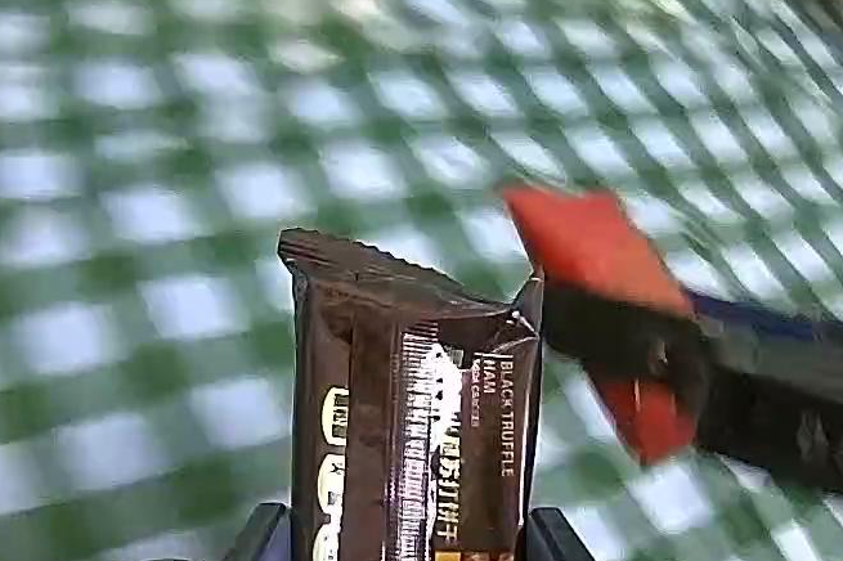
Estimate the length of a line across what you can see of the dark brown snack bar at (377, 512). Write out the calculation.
Real span ≈ 3.5 cm
Edges: (291, 510), (524, 517)
Apparent span = sqrt((524 - 291)^2 + (517 - 510)^2) = 233 px
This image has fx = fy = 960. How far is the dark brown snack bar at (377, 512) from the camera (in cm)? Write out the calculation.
Depth = focal length * real span / apparent span = 960 * 3.5 / 233 = 14.4 cm
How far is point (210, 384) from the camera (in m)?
0.422
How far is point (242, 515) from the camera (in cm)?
38.5
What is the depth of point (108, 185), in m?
0.470
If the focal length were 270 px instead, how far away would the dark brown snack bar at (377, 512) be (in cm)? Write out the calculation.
Depth = focal length * real span / apparent span = 270 * 3.5 / 233 = 4.1 cm
